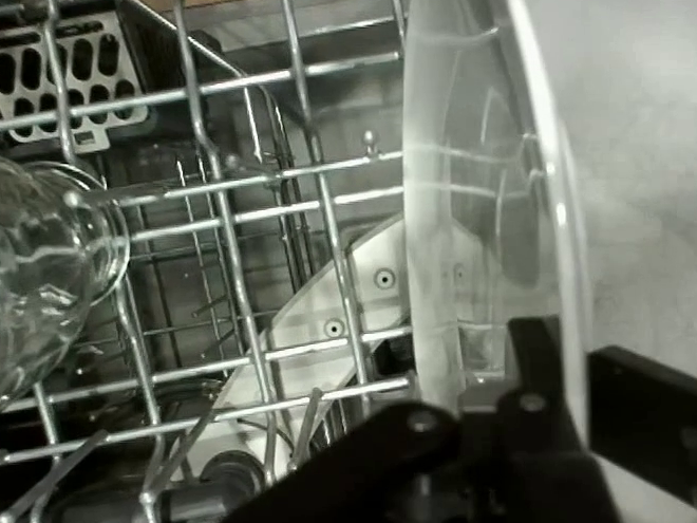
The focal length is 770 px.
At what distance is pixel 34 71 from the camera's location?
529 mm

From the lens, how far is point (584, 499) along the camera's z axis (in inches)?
3.62

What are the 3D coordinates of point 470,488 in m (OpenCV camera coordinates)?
(0.019, 0.035, 0.118)

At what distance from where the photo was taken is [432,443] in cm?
11.6

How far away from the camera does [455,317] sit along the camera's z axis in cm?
26.1

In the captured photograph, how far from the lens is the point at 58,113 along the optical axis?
0.305m

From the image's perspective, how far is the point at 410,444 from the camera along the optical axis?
0.373ft

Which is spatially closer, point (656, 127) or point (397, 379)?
point (656, 127)

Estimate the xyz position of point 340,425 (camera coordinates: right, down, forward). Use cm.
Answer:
(-0.3, 7.4, 35.0)

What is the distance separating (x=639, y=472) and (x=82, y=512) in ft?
0.831

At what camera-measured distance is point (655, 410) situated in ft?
0.425

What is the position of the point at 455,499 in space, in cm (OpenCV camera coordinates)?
(1.7, 3.7, 11.8)

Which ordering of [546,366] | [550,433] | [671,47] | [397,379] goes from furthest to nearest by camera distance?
[397,379]
[671,47]
[546,366]
[550,433]

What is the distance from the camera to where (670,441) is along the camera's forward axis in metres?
0.123

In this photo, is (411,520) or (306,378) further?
(306,378)

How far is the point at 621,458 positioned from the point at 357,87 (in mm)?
614

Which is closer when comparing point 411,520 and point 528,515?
point 528,515

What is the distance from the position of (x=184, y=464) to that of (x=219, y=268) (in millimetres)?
384

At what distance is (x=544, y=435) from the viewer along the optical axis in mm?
114

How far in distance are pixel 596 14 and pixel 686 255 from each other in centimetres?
6.6

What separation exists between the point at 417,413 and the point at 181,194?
0.703 feet

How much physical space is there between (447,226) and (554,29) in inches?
2.85

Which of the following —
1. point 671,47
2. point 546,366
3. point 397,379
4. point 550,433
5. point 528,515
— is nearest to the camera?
point 528,515
